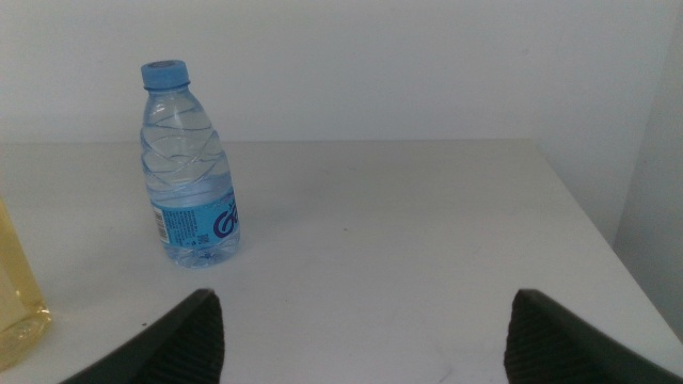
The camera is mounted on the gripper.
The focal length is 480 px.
Query: To pick up the blue cap at (164, 74), how wide is it across?
Result: approximately 0.020m
Query: the depth at the yellow tea bottle at (25, 315)?
Result: approximately 0.328m
Query: I need the actual distance from the blue cap at (164, 74) to the yellow tea bottle at (25, 315), not the on-screen one.
Result: approximately 0.189m
Query: What's the end-to-end length of the blue cap at (164, 74)?
Result: approximately 0.029m
